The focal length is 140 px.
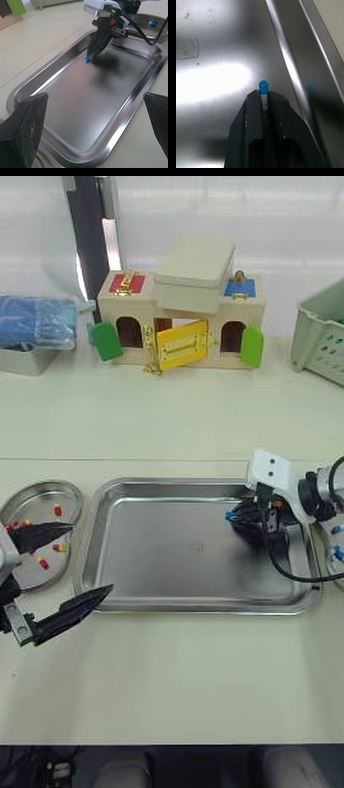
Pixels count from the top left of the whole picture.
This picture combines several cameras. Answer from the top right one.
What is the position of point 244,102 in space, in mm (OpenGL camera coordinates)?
(-10, -12, -88)

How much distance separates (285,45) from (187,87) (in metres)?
0.09

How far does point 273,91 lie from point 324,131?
0.04 metres

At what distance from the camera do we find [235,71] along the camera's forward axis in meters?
0.11

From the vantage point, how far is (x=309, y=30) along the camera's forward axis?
10.2cm

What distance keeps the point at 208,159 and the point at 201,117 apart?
28 millimetres

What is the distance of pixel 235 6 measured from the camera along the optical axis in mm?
134

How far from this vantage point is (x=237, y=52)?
0.378 ft

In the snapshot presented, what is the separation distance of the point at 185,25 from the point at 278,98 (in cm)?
10.7

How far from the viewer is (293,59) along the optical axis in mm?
114

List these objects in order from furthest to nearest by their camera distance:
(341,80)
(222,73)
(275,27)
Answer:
(275,27) > (222,73) > (341,80)

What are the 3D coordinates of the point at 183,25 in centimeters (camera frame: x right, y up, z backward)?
(-7.0, 5.3, -12.0)

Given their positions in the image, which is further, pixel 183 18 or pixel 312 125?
pixel 183 18

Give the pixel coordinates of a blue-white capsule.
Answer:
(263, 87)

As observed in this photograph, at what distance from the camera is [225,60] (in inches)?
4.39

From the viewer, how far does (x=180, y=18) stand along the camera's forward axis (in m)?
0.12

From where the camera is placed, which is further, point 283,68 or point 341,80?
point 283,68

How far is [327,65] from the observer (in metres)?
0.09
